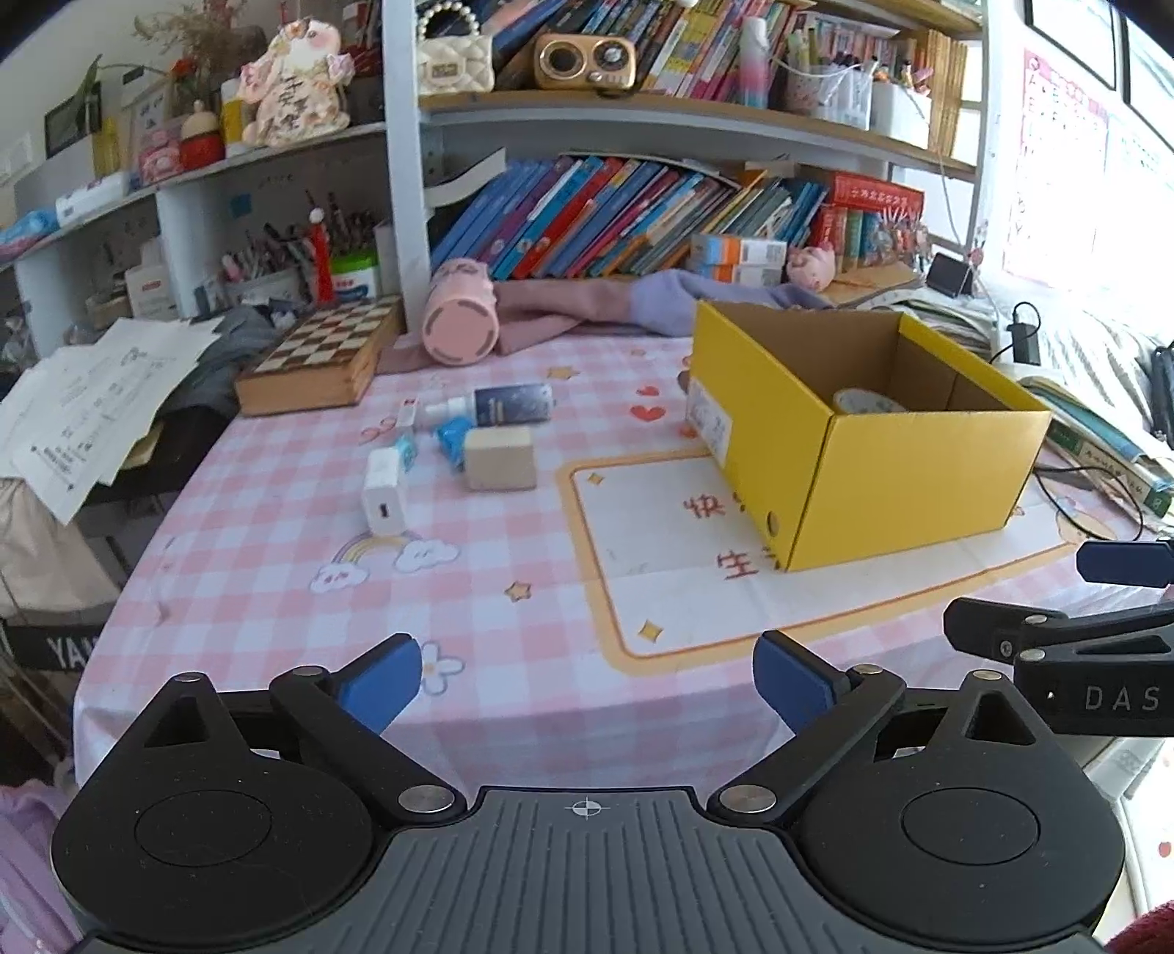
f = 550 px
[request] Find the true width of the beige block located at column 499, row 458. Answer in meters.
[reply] Approx. 0.055 m
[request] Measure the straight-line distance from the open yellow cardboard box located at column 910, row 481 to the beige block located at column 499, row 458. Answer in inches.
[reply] Approx. 11.5 in
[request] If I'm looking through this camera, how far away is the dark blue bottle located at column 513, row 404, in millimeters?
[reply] Approx. 487 mm
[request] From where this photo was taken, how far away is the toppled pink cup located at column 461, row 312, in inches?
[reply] Approx. 22.4 in
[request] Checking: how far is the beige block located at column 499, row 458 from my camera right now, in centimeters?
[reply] Approx. 40.4 cm
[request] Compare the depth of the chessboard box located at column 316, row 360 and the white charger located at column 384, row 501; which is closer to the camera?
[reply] The white charger
